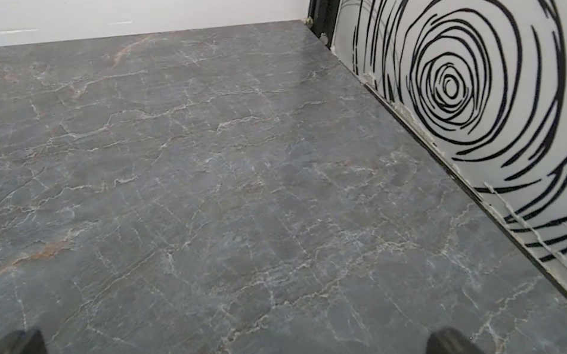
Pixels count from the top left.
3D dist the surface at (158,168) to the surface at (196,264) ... 0.083 meters
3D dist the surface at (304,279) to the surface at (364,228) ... 0.057 meters
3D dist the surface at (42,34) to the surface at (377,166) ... 0.385 meters
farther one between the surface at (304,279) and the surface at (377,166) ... the surface at (377,166)
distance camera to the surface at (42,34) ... 0.411 meters
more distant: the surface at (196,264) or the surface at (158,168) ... the surface at (158,168)
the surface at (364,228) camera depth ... 0.276 meters
